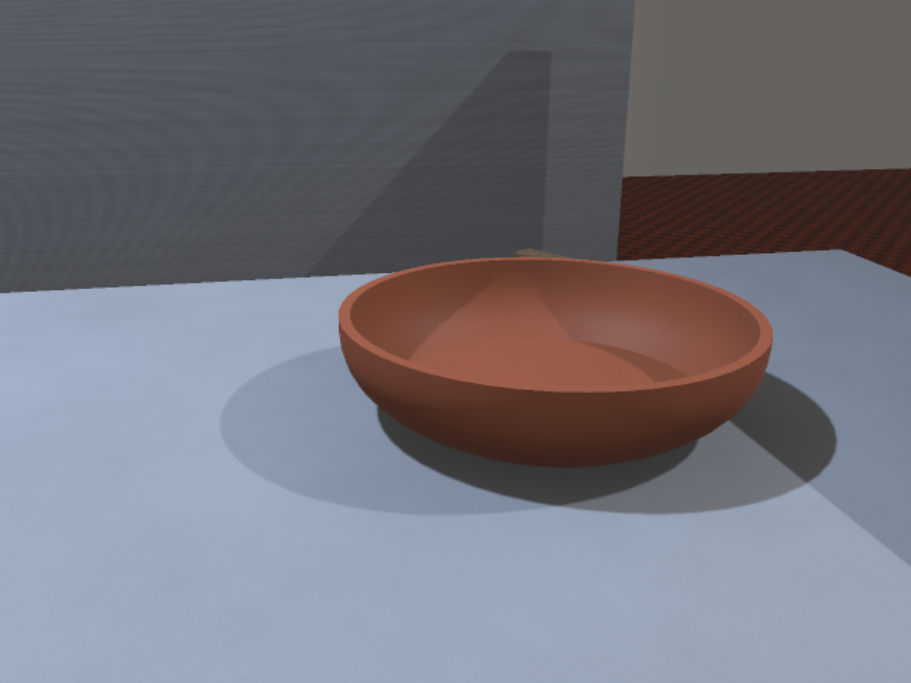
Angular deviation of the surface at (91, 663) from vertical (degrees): 90 degrees
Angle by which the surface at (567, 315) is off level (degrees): 52 degrees
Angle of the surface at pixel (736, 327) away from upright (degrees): 9 degrees
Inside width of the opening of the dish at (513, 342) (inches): 5.2 inches
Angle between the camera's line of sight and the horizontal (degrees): 20 degrees
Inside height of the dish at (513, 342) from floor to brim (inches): 1.1 inches
